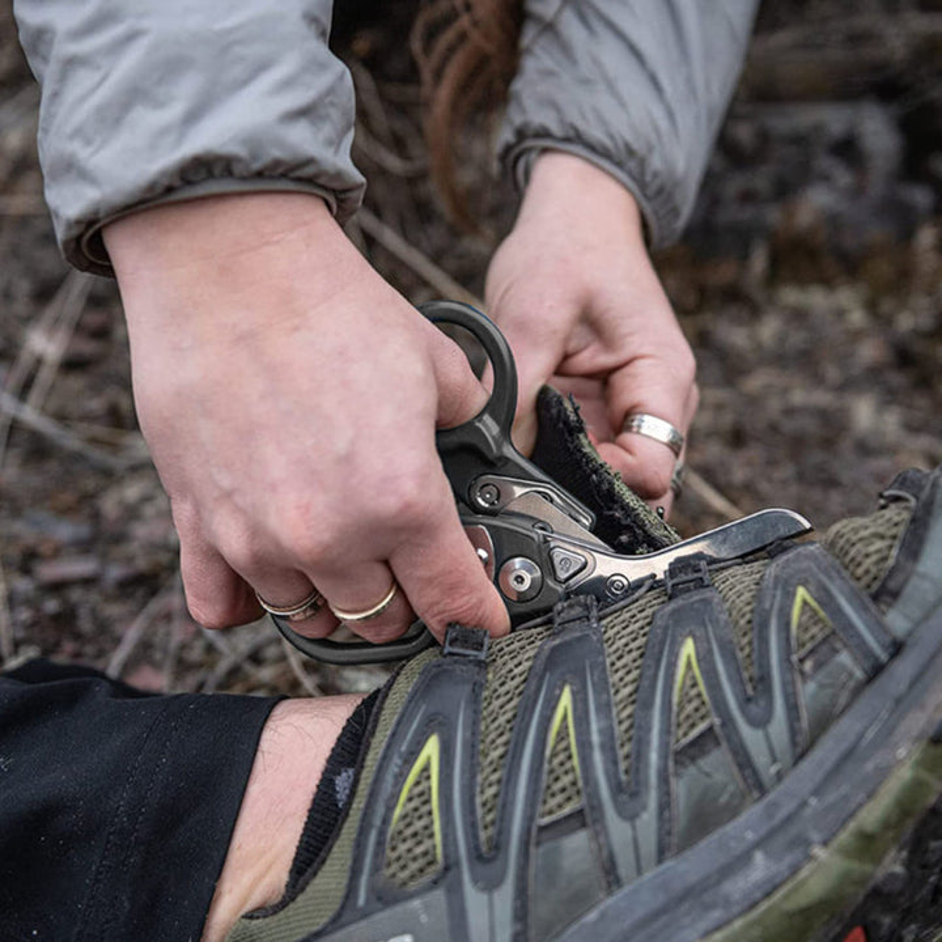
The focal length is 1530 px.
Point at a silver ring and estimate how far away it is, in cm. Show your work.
Pixel: (296, 609)
Edges: (264, 609), (322, 606)
Size in pixels = sqrt((322 - 264)**2 + (609 - 606)**2) = 58 px
True size ~ 1.7 cm
Distance from the camera = focal length * true size / size in pixels = 1530 * 1.7 / 58 = 44.8 cm
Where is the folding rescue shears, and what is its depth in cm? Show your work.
Pixel: (535, 513)
Edges: (272, 615), (810, 529)
Size in pixels = sqrt((810 - 272)**2 + (615 - 529)**2) = 545 px
True size ~ 17.1 cm
Distance from the camera = focal length * true size / size in pixels = 1530 * 17.1 / 545 = 48.0 cm
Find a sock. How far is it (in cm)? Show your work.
Pixel: (332, 792)
Edges: (291, 896), (377, 690)
Size in pixels = sqrt((377 - 291)**2 + (896 - 690)**2) = 223 px
True size ~ 6.7 cm
Distance from the camera = focal length * true size / size in pixels = 1530 * 6.7 / 223 = 46.0 cm
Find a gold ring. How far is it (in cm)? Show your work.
Pixel: (370, 610)
Edges: (339, 618), (398, 590)
Size in pixels = sqrt((398 - 339)**2 + (618 - 590)**2) = 65 px
True size ~ 1.9 cm
Distance from the camera = focal length * true size / size in pixels = 1530 * 1.9 / 65 = 44.7 cm
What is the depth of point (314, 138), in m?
0.43
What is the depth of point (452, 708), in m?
0.44
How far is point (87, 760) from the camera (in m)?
0.46
